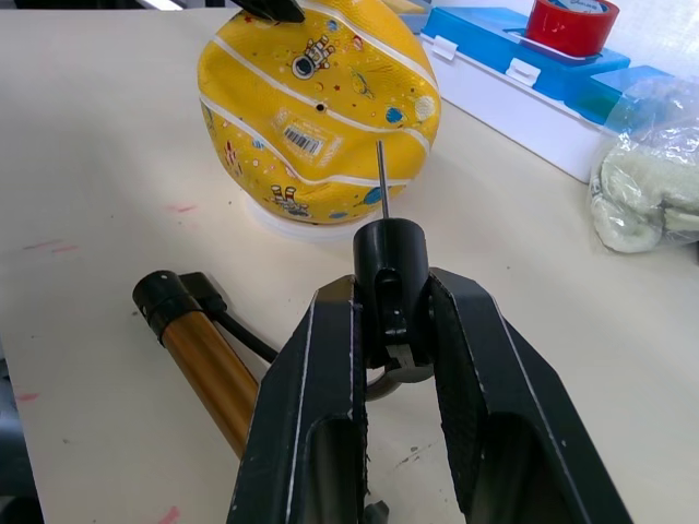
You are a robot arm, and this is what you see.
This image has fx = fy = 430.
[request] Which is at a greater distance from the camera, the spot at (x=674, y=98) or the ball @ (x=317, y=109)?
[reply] the spot at (x=674, y=98)
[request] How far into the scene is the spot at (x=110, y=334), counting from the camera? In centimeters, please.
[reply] 24.5 centimeters
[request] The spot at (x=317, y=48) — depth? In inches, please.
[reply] 11.7 inches
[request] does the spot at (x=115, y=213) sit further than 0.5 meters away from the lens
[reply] no
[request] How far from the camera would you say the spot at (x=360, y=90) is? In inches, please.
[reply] 11.8 inches
